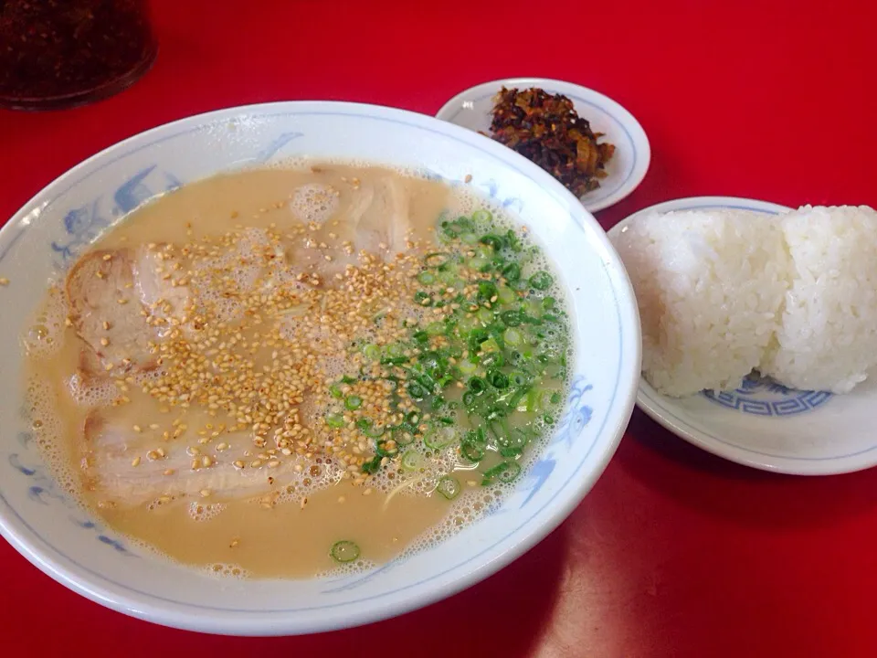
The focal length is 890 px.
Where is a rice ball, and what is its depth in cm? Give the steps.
Pixel: (704, 294)
Opposite edges: (697, 391), (710, 210)
Size in pixels = √((710 − 697)² + (391 − 210)²) = 181 px
Real size ≈ 6.1 cm
Distance from the camera = focal length × real size ÷ size in pixels = 890 × 6.1 ÷ 181 = 30.0 cm
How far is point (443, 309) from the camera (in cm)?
28.9
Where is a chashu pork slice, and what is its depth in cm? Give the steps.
Pixel: (171, 462)
Opposite edges: (81, 453), (293, 475)
Size in pixels = √((293 − 81)² + (475 − 453)²) = 213 px
Real size ≈ 6.1 cm
Distance from the camera = focal length × real size ÷ size in pixels = 890 × 6.1 ÷ 213 = 25.5 cm
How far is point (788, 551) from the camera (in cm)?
27.0
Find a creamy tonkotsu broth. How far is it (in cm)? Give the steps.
Pixel: (298, 368)
Opposite edges: (35, 401), (565, 335)
Size in pixels = √((565 − 35)² + (401 − 335)²) = 534 px
Real size ≈ 16.4 cm
Distance from the camera = focal length × real size ÷ size in pixels = 890 × 16.4 ÷ 534 = 27.3 cm
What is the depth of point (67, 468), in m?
0.25
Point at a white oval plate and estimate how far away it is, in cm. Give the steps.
Pixel: (587, 109)
Opposite edges: (459, 92), (649, 160)
Size in pixels = √((649 − 459)² + (160 − 92)²) = 202 px
Real size ≈ 9.2 cm
Distance from the camera = focal length × real size ÷ size in pixels = 890 × 9.2 ÷ 202 = 40.5 cm
